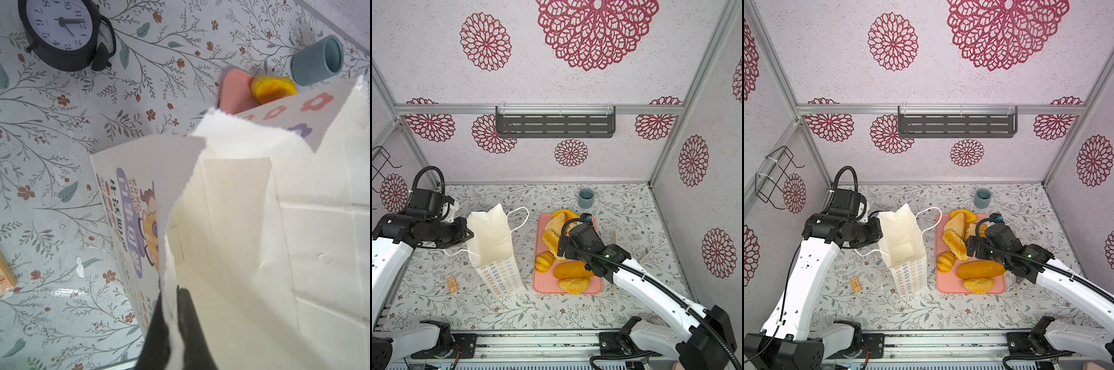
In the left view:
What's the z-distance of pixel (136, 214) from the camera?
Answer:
The depth is 13 centimetres.
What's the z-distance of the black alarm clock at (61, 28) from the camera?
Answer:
The depth is 25 centimetres.
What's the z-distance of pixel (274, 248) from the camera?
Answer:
The depth is 18 centimetres.
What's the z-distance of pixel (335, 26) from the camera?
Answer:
The depth is 59 centimetres.
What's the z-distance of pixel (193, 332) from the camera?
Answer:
The depth is 7 centimetres.
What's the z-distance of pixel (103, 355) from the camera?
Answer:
The depth is 32 centimetres.
